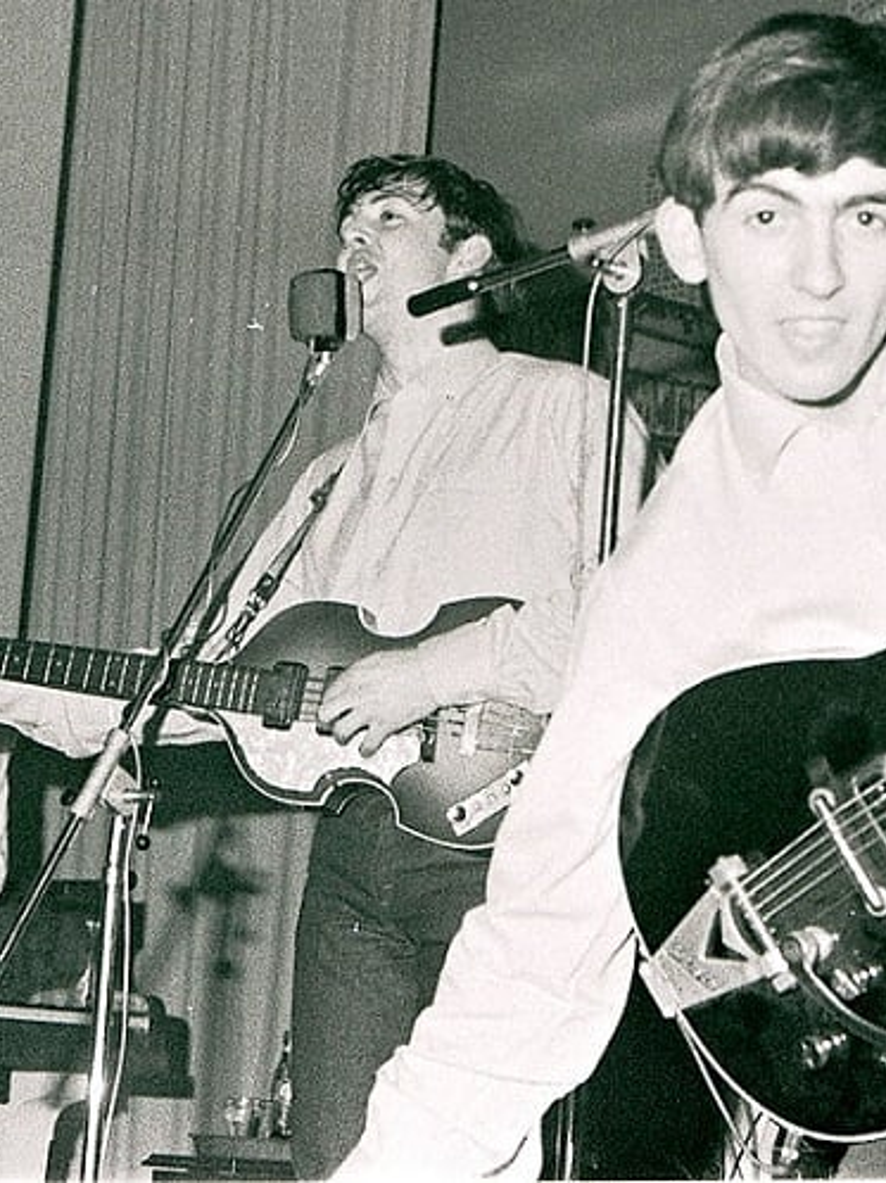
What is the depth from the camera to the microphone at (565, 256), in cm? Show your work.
Opposite edges: (407, 309), (648, 231)
True span across the line of sight ≈ 35.4 cm
Span in the image = √((648 - 407)² + (309 - 231)²) = 253 px
Focal length ≈ 2060 px
Depth = focal length · true span / span in the image = 2060 · 35.4 / 253 = 288.2 cm
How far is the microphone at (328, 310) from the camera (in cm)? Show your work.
Opposite edges: (323, 267), (323, 353)
True span across the line of sight ≈ 14.2 cm
Span in the image = 353 - 267 = 86 px
Depth = focal length · true span / span in the image = 2060 · 14.2 / 86 = 340.1 cm
